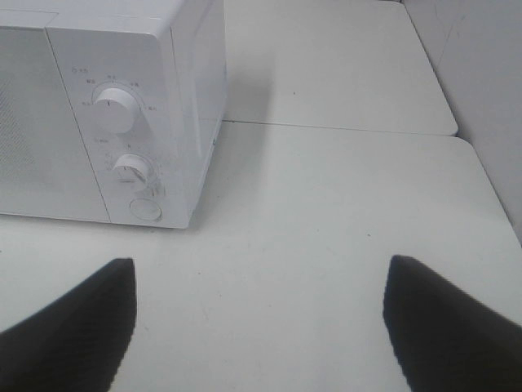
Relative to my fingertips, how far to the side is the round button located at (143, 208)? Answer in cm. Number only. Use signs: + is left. 12.5
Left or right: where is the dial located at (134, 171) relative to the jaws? left
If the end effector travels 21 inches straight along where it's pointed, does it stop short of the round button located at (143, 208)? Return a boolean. false
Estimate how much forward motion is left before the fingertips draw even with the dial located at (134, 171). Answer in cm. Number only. 27.7
